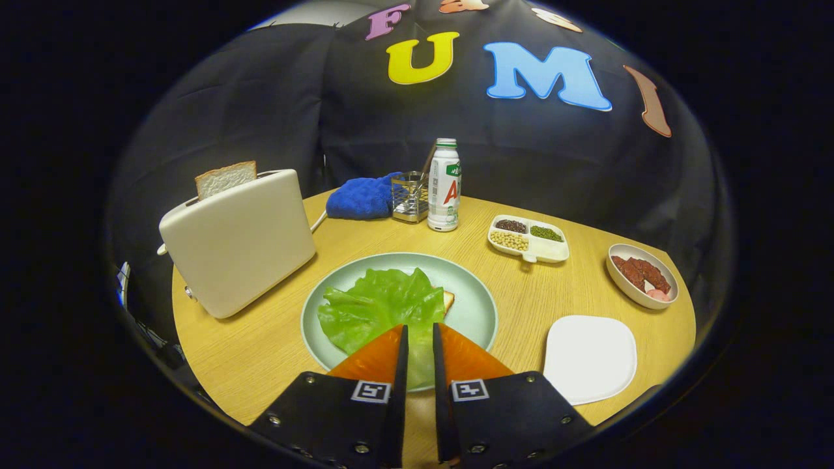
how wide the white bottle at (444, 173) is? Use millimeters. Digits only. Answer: 61
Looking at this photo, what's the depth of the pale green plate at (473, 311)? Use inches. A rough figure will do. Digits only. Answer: 9
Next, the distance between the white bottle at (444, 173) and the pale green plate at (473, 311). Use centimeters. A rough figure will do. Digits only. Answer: 28
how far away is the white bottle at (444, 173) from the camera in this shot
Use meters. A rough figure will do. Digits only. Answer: 0.37
